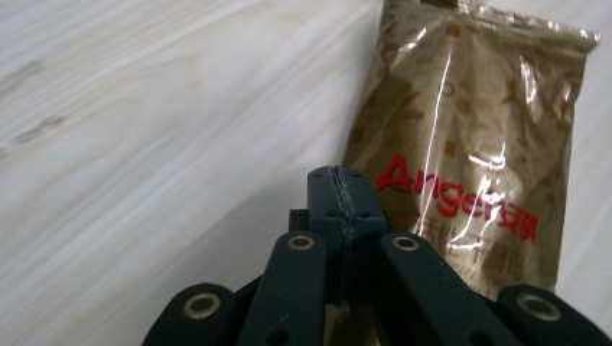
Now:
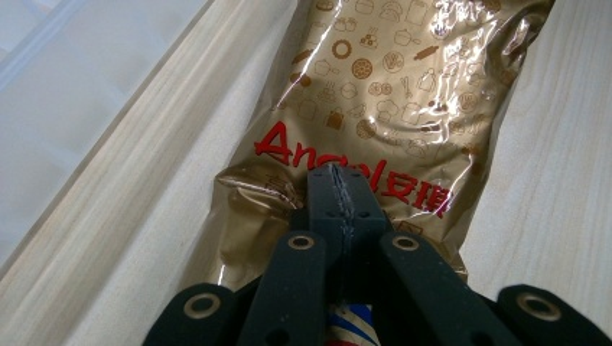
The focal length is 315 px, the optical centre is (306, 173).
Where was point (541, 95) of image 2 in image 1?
out of view
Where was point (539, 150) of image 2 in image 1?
out of view
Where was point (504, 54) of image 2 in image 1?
moved
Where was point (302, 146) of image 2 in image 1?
moved
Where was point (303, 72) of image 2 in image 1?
moved
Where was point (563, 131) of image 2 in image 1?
out of view
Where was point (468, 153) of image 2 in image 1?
moved
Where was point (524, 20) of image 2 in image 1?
moved
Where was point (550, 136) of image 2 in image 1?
out of view
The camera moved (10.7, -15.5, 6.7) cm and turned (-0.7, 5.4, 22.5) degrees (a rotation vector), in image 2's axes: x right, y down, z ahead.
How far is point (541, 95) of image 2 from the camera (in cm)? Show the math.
Same point in image 1: out of view, so can't triangulate
Estimated depth: about 14.4 cm
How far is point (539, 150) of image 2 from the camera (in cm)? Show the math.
Same point in image 1: out of view, so can't triangulate
Estimated depth: about 13.5 cm
